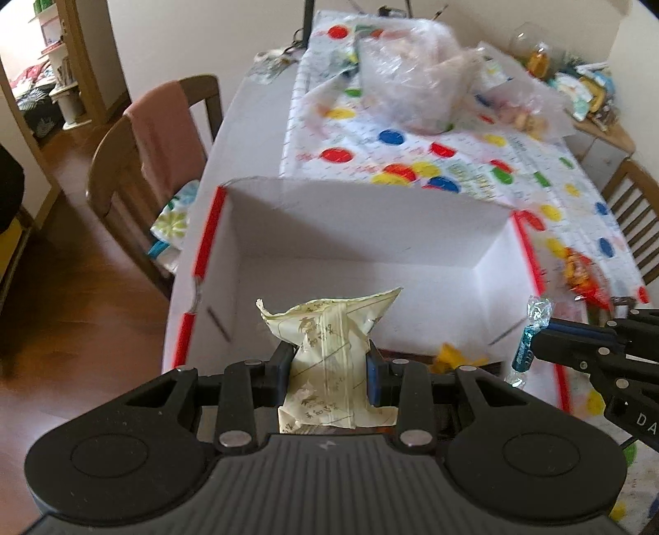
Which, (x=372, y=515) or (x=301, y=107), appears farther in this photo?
(x=301, y=107)

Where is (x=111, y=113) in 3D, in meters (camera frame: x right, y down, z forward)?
(-1.827, -1.371, 1.881)

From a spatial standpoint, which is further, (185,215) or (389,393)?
(185,215)

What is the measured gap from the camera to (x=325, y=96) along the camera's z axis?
0.513 m

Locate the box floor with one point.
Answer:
(370,302)

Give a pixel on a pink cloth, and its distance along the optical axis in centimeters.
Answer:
(157,136), 52.8 centimeters

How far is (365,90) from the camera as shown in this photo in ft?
1.543

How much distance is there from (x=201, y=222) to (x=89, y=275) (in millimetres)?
1228

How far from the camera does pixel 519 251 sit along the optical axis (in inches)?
9.63

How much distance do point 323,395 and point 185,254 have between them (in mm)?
274

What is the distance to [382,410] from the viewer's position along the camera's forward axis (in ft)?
0.398

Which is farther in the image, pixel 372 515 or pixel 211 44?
pixel 211 44

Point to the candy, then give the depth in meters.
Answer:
[531,333], 0.154 meters

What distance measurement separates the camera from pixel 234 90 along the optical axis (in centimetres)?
82.4

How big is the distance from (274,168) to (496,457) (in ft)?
1.397

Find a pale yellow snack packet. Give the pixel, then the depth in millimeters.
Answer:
[329, 333], 124 millimeters

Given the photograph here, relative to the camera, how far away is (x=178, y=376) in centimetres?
8.6

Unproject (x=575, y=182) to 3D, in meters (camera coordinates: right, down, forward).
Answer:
(0.537, -0.197, 0.481)

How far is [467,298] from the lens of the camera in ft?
1.051

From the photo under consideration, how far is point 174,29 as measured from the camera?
0.619 metres

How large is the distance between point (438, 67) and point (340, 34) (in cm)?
35.9
